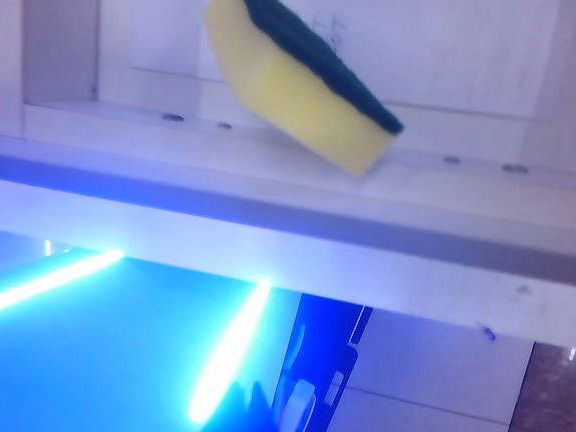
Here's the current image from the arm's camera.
How much distance separates the camera from the sponge at (296, 73)? (Unit: centimeters) Leave out the unit. Answer: 17.5
How much distance separates the camera from the point at (119, 233)? (Unit: centimeters) Leave out the unit. Answer: 17.2
How much distance separates the camera from the point at (215, 243)? (Unit: centimeters) Leave out the unit. Answer: 16.4
